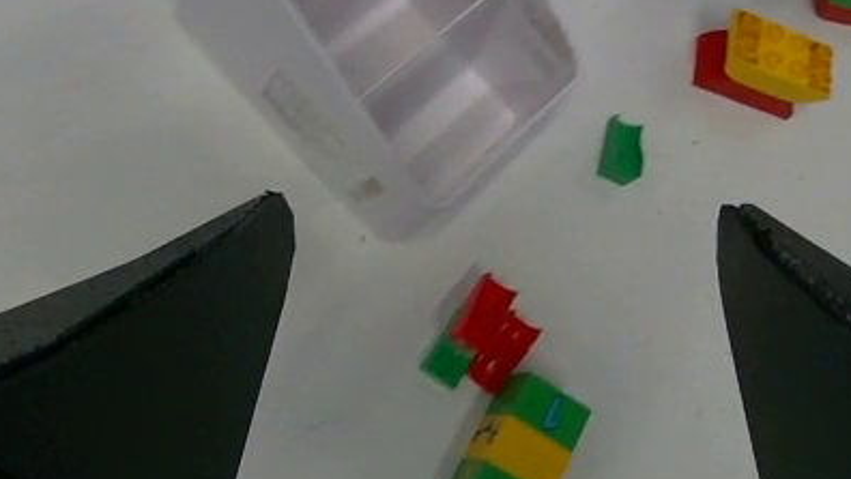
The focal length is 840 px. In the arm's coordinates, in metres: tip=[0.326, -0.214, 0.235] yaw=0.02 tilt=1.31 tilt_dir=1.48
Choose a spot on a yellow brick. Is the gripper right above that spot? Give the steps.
Yellow brick: pixel (774, 59)
Spot straight below the gripper: (320, 360)
Error right in the image ≈ 0.210 m
Error up in the image ≈ 0.159 m
Image right, in the arm's axes = (cos(yaw), sin(yaw)) = (cos(0.02), sin(0.02)) = (1.000, 0.020)
Image up, in the arm's axes = (-sin(yaw), cos(yaw)) = (-0.020, 1.000)
Move = error right · image right + error up · image up = 0.210 · (1.000, 0.020) + 0.159 · (-0.020, 1.000) = (0.207, 0.163) m
Goal = tip + move = (0.326, -0.214) + (0.207, 0.163) = (0.533, -0.051) m
Distance to move = √(0.207² + 0.163²) = 0.263 m
Lined up (within 0.02 m)? 0.263 ≥ 0.02, so no
